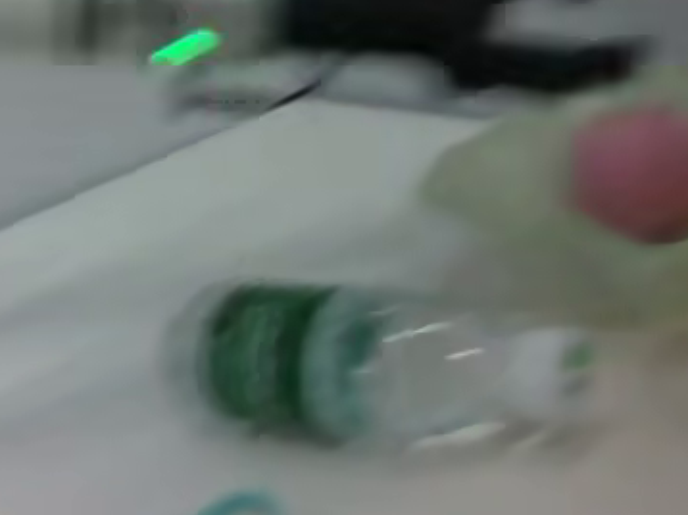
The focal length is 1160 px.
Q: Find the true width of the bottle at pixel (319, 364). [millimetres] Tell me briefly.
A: The width across the bottle at pixel (319, 364) works out to 63 millimetres.
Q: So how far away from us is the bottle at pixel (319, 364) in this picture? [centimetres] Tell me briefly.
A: The camera sees the bottle at pixel (319, 364) at a depth of 45.5 centimetres.
